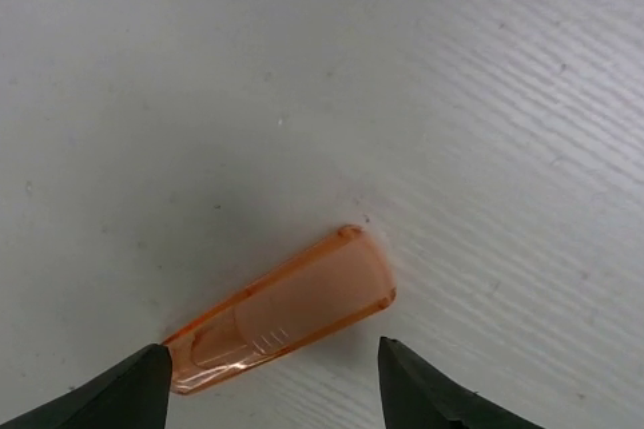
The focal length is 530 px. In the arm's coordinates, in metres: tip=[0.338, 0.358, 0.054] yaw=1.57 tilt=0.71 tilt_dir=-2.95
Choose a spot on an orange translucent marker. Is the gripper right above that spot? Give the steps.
Orange translucent marker: pixel (283, 310)
Spot straight below the gripper: (282, 340)
Error right in the picture: about 0.001 m
Error up in the picture: about 0.010 m
Picture right, in the arm's axes = (cos(yaw), sin(yaw)) = (cos(1.57), sin(1.57)) = (0.001, 1.000)
Picture up, in the arm's axes = (-sin(yaw), cos(yaw)) = (-1.000, 0.001)
Move = error right * picture right + error up * picture up = 0.001 * (0.001, 1.000) + 0.010 * (-1.000, 0.001) = (-0.010, 0.001) m
Goal = tip + move = (0.338, 0.358) + (-0.010, 0.001) = (0.328, 0.359) m
Length of the move = sqrt((-0.010)^2 + 0.001^2) = 0.010 m
Lined up (within 0.02 m)? 0.010 < 0.02, so yes
